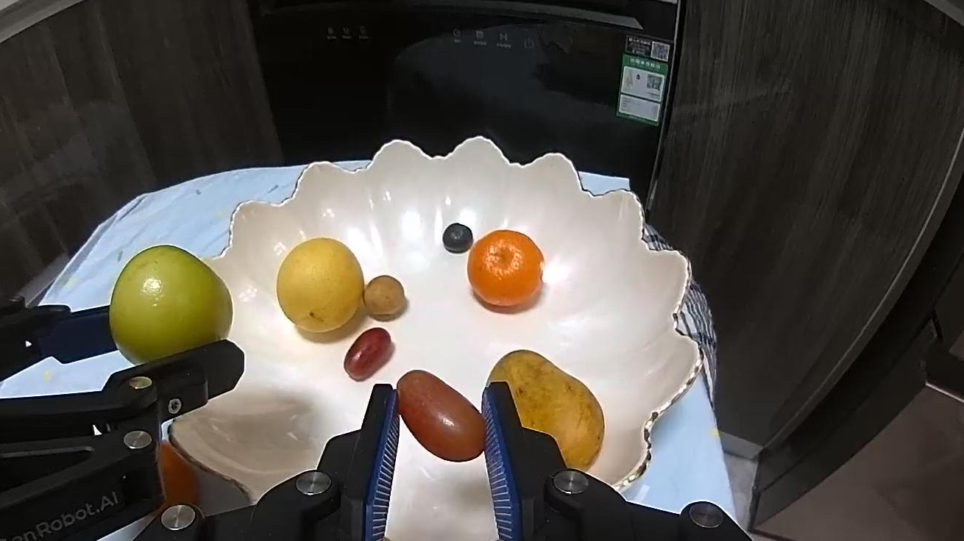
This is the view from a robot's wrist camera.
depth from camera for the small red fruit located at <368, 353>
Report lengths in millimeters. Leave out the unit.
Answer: 251
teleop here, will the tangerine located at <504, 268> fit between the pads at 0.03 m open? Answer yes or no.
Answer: No
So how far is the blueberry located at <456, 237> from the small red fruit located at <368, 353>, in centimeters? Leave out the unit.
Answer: 11.5
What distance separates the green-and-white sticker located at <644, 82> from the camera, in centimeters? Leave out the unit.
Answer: 37.1
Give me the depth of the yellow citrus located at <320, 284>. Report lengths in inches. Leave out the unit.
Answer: 9.9
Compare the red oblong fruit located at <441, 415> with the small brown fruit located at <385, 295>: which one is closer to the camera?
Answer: red oblong fruit
